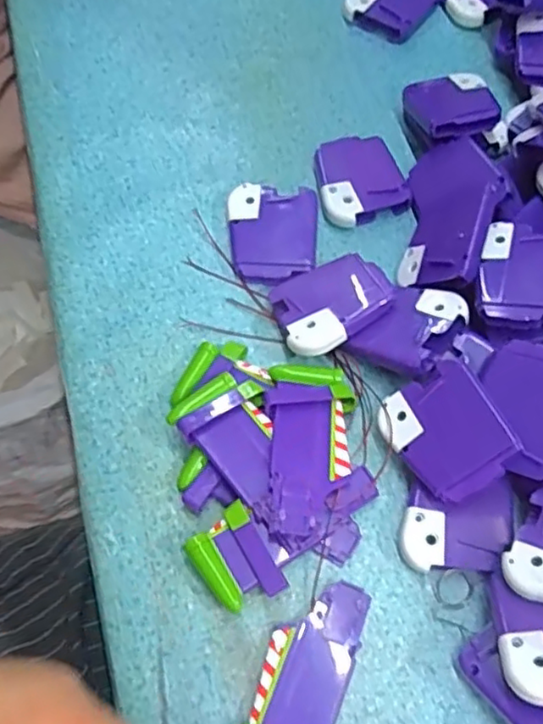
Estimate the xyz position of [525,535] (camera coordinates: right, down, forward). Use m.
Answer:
(0.113, 0.077, 0.276)

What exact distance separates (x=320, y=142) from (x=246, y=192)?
0.066 m

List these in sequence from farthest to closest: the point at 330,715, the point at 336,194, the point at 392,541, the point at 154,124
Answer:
the point at 154,124
the point at 336,194
the point at 392,541
the point at 330,715

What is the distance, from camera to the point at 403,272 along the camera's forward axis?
0.363m

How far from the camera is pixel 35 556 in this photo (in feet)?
1.315

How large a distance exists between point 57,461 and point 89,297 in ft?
1.362

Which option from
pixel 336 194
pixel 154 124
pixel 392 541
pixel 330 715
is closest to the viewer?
pixel 330 715

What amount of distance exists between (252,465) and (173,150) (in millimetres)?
218

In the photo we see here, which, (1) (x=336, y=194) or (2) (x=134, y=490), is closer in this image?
(2) (x=134, y=490)

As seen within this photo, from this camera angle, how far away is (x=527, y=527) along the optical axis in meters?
0.279

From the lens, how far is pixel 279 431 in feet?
1.039

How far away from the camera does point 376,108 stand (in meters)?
0.435

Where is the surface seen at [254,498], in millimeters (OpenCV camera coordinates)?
(-7, 63, 301)

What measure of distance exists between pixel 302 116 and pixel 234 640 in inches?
12.56

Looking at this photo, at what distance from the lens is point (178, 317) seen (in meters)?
0.367

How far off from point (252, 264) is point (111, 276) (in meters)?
0.080

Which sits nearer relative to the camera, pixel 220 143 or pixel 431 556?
pixel 431 556

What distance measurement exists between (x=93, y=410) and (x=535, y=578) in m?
0.227

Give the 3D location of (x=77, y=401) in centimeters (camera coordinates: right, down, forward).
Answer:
(-9.9, 2.1, 34.7)

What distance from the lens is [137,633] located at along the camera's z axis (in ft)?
0.962

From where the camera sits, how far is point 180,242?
39.0 centimetres

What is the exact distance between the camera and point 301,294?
351 mm
